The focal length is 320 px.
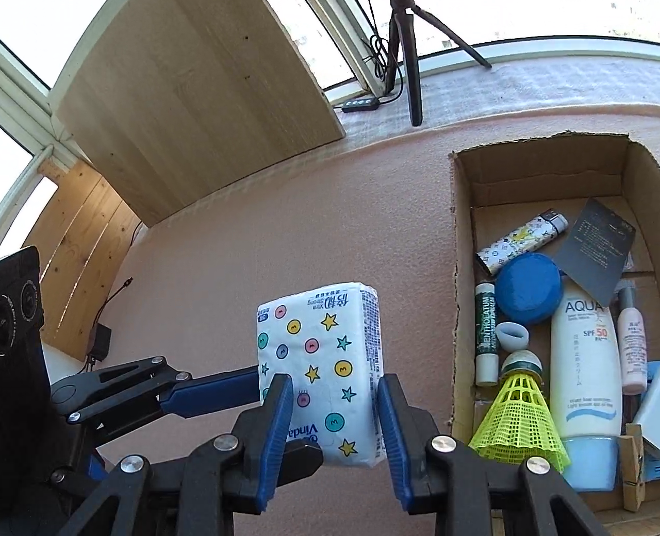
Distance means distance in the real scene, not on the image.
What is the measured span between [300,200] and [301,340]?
0.980ft

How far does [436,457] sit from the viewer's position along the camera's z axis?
0.068m

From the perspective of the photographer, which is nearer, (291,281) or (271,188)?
(291,281)

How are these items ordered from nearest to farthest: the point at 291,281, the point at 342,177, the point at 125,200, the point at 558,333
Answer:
the point at 558,333
the point at 291,281
the point at 342,177
the point at 125,200

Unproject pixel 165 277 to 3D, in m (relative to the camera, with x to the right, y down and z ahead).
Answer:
(-0.288, 0.010, 0.505)

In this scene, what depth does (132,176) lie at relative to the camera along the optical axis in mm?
584

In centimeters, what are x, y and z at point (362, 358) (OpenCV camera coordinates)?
(1.3, 3.5, 11.8)

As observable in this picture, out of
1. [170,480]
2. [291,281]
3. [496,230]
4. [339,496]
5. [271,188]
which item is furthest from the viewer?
[271,188]

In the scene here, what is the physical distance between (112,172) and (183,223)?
24.8cm

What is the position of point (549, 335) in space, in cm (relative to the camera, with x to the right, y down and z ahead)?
(14.2, 4.0, 16.7)

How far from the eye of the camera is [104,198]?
67.5cm

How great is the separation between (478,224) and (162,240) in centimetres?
59.6

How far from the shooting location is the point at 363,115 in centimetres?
45.8

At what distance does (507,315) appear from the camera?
0.184m

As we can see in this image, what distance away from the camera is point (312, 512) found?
18.6 centimetres

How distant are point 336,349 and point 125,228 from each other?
0.825 meters

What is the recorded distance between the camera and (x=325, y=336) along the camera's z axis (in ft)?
0.416

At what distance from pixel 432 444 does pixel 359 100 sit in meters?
0.511

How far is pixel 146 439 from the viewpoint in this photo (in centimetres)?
32.1

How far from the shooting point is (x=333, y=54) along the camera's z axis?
1.536ft

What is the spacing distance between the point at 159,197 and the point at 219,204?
201 millimetres

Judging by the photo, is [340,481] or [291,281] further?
[291,281]
